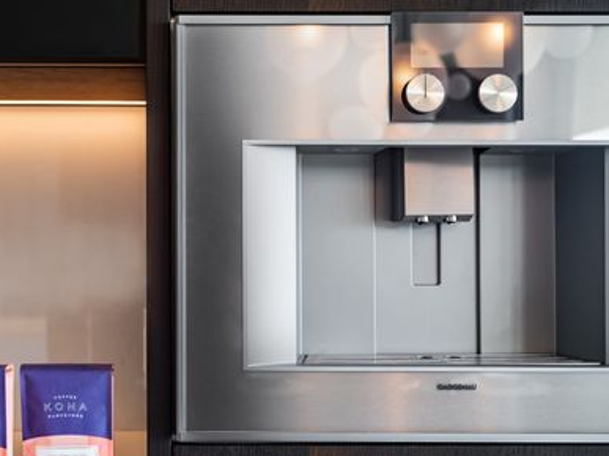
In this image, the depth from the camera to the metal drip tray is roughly 4.3 ft.
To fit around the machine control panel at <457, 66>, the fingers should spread 0.4 ft.
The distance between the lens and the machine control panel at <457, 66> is 4.2 ft.
